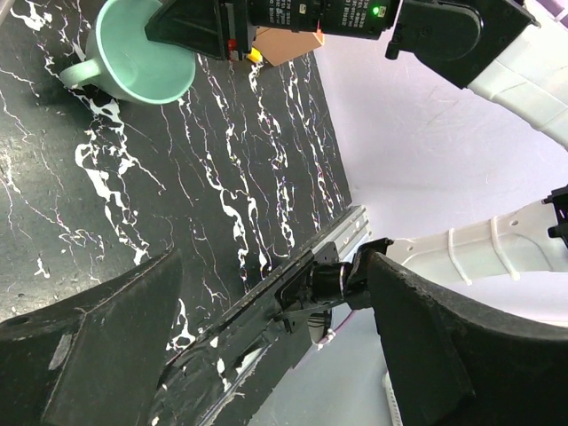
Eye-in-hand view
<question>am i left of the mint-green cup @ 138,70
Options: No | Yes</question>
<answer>No</answer>
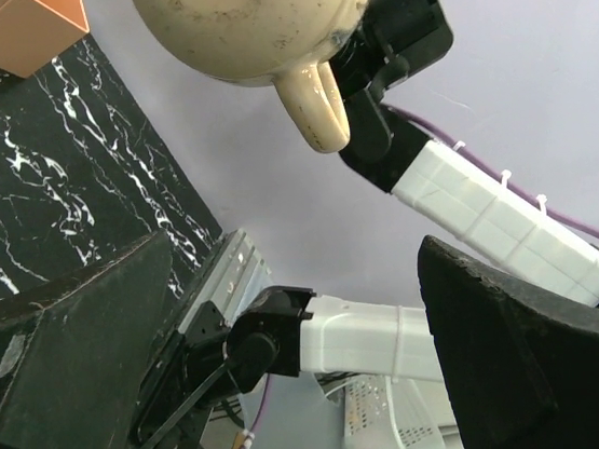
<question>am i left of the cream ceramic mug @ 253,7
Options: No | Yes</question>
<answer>No</answer>
